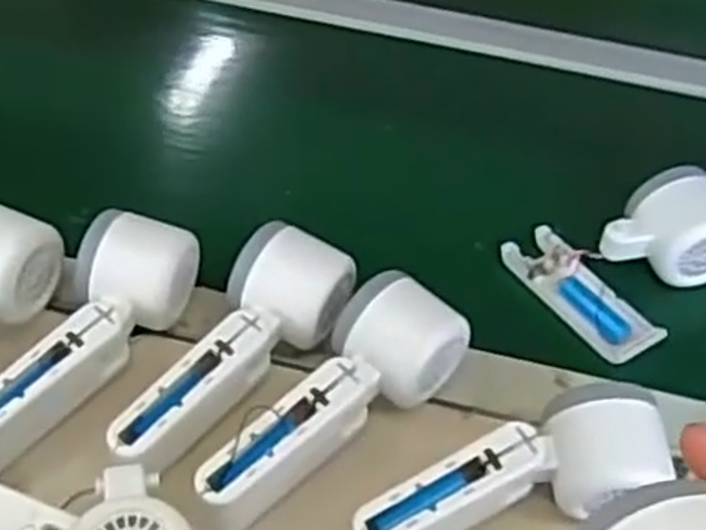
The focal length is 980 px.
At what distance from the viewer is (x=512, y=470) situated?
1.563ft

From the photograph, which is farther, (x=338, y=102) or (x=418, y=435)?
(x=338, y=102)

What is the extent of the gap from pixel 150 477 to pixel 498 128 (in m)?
0.777

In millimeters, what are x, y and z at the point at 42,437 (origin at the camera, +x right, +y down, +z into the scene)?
(-160, 89, 501)

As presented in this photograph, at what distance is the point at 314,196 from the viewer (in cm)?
129.4

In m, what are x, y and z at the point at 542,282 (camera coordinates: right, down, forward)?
(0.117, 0.010, 0.612)

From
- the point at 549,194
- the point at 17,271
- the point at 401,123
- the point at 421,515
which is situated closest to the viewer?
the point at 421,515

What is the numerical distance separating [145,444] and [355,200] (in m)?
0.827

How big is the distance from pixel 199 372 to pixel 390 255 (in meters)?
0.765

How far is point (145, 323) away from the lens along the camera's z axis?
0.537 metres

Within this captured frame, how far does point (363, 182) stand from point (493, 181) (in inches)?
7.20

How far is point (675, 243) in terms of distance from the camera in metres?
0.609

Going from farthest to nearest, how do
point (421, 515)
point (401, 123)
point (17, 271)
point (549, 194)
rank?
point (401, 123), point (549, 194), point (17, 271), point (421, 515)

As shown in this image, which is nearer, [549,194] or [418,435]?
[418,435]

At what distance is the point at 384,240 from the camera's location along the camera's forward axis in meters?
1.256

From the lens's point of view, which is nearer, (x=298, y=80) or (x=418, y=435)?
(x=418, y=435)

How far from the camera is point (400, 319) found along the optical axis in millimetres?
517

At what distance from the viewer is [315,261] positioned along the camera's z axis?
0.538 m

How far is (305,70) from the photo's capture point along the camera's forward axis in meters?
1.267

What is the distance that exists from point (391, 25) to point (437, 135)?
31.4 centimetres

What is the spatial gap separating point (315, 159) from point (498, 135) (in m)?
0.259

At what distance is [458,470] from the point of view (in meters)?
0.475

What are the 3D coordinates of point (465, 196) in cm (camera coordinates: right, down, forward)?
(13.4, -8.2, 118.4)
